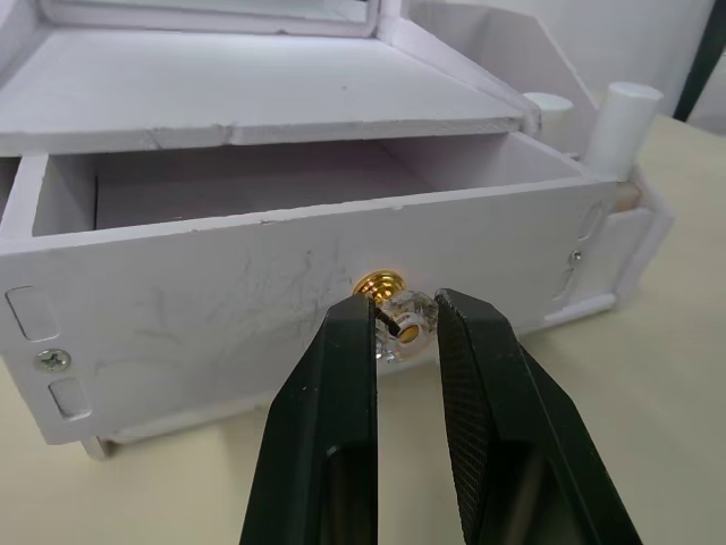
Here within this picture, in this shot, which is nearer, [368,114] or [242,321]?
[242,321]

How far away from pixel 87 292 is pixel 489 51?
0.314 metres

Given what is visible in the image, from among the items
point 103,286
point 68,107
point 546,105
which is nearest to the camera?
point 103,286

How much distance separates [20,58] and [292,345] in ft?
0.466

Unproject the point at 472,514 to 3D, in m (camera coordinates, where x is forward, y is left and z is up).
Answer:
(0.066, -0.017, -0.037)

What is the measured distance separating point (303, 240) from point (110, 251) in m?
0.034

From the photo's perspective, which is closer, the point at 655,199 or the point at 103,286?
the point at 103,286

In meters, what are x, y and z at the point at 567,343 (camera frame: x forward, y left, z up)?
(0.245, -0.116, -0.043)

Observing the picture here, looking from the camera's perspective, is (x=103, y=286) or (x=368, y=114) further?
(x=368, y=114)

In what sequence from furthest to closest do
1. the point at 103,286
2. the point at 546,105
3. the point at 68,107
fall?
the point at 546,105 > the point at 68,107 > the point at 103,286

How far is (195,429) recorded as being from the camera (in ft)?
0.580

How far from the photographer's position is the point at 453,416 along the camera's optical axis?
0.077m

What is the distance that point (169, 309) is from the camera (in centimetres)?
8.9

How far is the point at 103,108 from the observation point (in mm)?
122

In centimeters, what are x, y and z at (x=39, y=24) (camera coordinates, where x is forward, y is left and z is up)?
(18.7, 13.5, 10.2)

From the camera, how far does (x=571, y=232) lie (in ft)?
0.410

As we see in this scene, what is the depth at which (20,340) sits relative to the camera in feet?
0.269

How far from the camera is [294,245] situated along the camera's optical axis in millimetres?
90

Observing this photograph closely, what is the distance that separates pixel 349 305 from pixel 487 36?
11.69 inches

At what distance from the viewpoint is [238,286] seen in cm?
9.2

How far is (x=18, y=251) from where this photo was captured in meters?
0.073

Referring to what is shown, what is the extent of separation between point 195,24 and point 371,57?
0.292ft

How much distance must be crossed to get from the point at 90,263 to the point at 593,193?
119 mm
